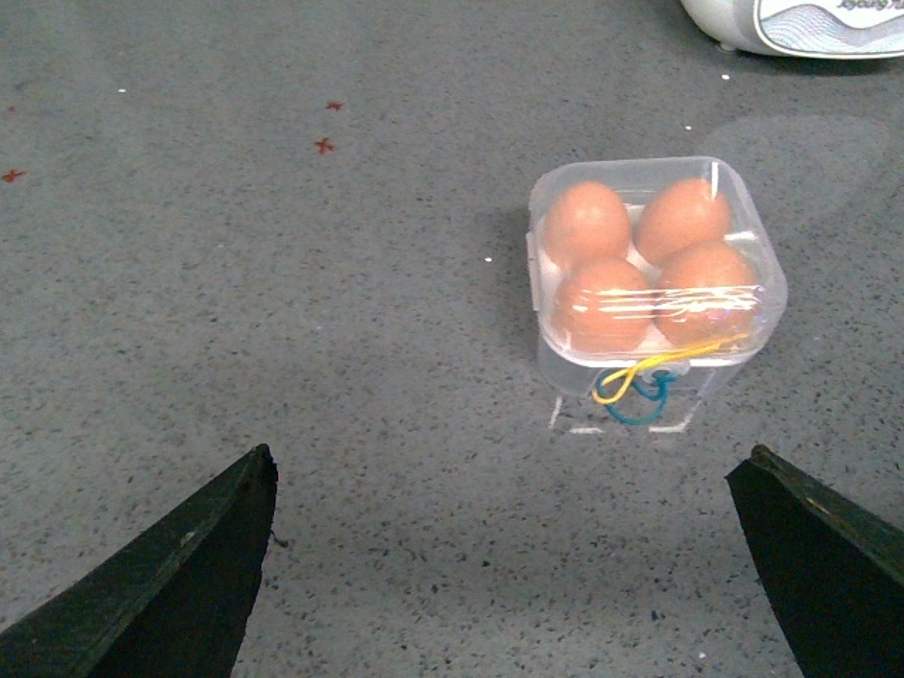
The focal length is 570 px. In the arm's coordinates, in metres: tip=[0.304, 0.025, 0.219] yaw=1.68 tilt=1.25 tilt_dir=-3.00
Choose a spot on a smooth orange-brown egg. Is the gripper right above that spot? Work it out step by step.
Smooth orange-brown egg: at (685, 215)
Where the gripper would land: (502, 654)
Gap right in the image: about 0.092 m
Gap up in the image: about 0.163 m
Image right, in the arm's axes = (cos(yaw), sin(yaw)) = (cos(1.68), sin(1.68)) = (-0.109, 0.994)
Image up, in the arm's axes = (-sin(yaw), cos(yaw)) = (-0.994, -0.109)
Move = gap right * image right + gap up * image up = 0.092 * (-0.109, 0.994) + 0.163 * (-0.994, -0.109) = (-0.172, 0.074) m
New position = tip + move = (0.304, 0.025) + (-0.172, 0.074) = (0.132, 0.099) m
Length of the move = sqrt((-0.172)^2 + 0.074^2) = 0.187 m
Lined up (within 0.02 m)? 0.187 >= 0.02, so no
